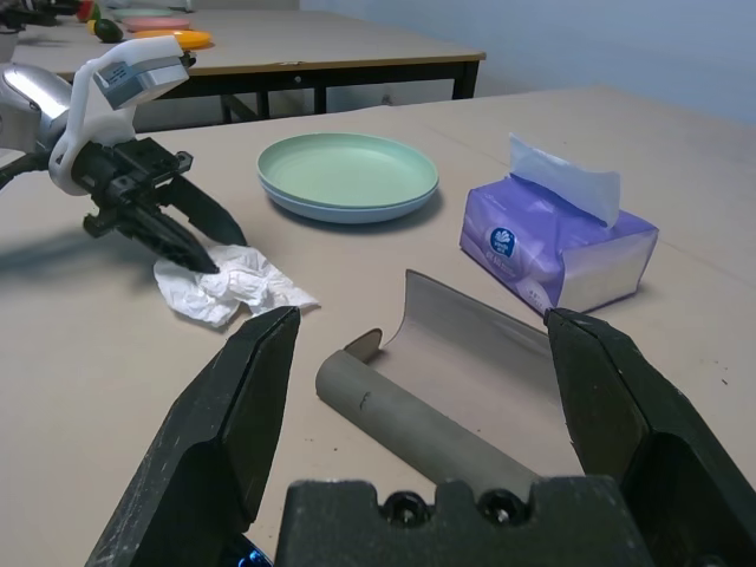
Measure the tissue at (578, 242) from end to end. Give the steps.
True size ~ 13.9 cm
Opposite edges: (496, 182), (637, 286)
Apparent size = sqrt((637 - 496)**2 + (286 - 182)**2) = 175 px
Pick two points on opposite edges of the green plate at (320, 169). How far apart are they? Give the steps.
True size ~ 18.7 cm
Opposite edges: (257, 167), (437, 174)
Apparent size = sqrt((437 - 257)**2 + (174 - 167)**2) = 180 px
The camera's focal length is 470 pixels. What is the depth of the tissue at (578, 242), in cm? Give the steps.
Distance from the camera = focal length * true size / apparent size = 470 * 13.9 / 175 = 37.3 cm
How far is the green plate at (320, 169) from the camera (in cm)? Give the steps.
Distance from the camera = focal length * true size / apparent size = 470 * 18.7 / 180 = 48.8 cm
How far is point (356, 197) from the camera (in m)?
0.480
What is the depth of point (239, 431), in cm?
8.4
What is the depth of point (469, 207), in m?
0.390
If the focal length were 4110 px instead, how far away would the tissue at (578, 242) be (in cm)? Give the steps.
Distance from the camera = focal length * true size / apparent size = 4110 * 13.9 / 175 = 326.5 cm
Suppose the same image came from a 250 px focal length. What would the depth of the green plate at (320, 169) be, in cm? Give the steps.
Distance from the camera = focal length * true size / apparent size = 250 * 18.7 / 180 = 26.0 cm
